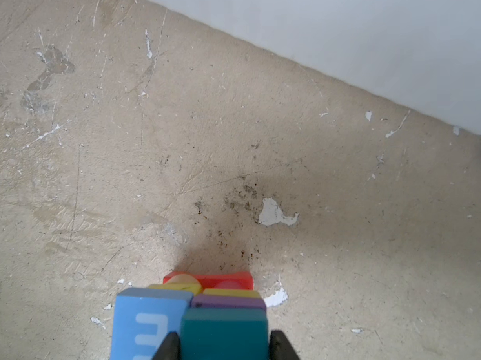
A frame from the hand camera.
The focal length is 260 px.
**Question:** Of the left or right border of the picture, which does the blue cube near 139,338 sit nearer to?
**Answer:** left

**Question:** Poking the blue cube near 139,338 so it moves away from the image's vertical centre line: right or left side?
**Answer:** right

